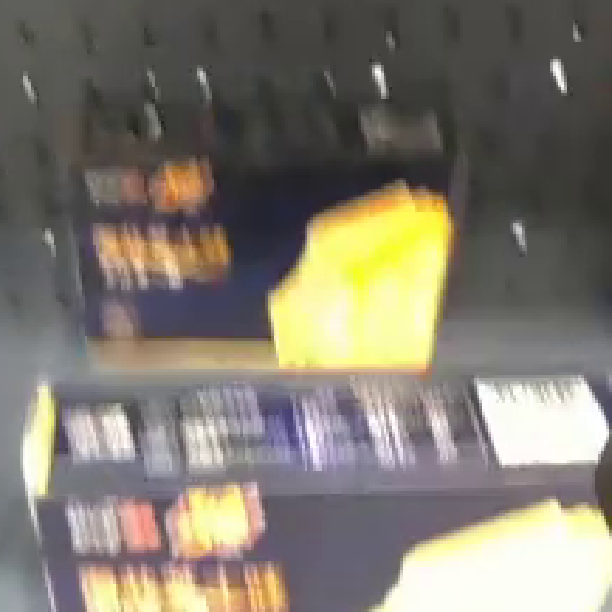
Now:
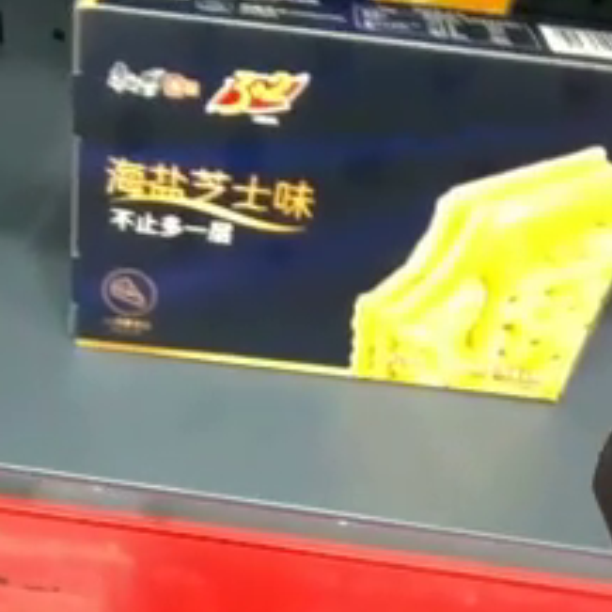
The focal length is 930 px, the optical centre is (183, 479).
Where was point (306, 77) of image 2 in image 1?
[261, 489]
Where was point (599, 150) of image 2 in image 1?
[549, 502]
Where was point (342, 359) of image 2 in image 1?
out of view
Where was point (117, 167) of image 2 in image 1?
[90, 574]
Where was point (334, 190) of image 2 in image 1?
[304, 564]
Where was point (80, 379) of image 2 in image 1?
out of view
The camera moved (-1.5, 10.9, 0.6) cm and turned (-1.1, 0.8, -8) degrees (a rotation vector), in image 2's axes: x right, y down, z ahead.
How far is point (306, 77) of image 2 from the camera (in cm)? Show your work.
In image 1: (261, 489)
Lens distortion: small
With the camera's turn undone = (261, 489) rotated by (1.1, -0.8, 8) degrees = (247, 481)
Shift in y = 481 - 77 = 404 px
Pixels from centre = 481 - 479 = 2 px
Depth = (focal length * move down - pixels from centre * move ahead) / shift = (930 * 10.9 - 2 * 0.6) / 404 = (10137 - 1.2) / 404 = 10135.8 / 404 = 25.1 cm
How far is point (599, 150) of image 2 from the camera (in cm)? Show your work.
In image 1: (549, 502)
Lens distortion: small
With the camera's turn undone = (549, 502) rotated by (1.1, -0.8, 8) degrees = (528, 534)
Shift in y = 534 - 150 = 384 px
Pixels from centre = 534 - 479 = 55 px
Depth = (focal length * move down - pixels from centre * move ahead) / shift = (930 * 10.9 - 55 * 0.6) / 384 = (10137 - 33) / 384 = 10104 / 384 = 26.3 cm
